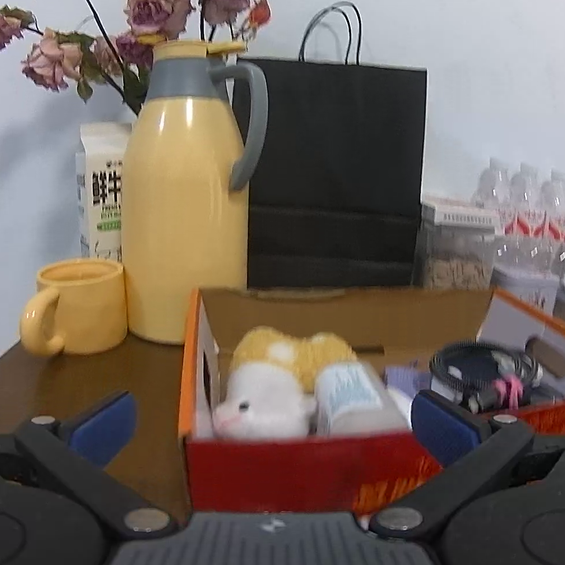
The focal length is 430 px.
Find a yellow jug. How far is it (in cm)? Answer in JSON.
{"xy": [189, 168], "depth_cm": 39.4}
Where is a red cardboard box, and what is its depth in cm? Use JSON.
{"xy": [400, 325], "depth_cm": 43.4}
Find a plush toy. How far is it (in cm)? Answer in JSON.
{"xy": [269, 400], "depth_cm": 26.2}
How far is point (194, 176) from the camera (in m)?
0.397
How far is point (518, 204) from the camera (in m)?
0.612
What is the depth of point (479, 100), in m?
0.598
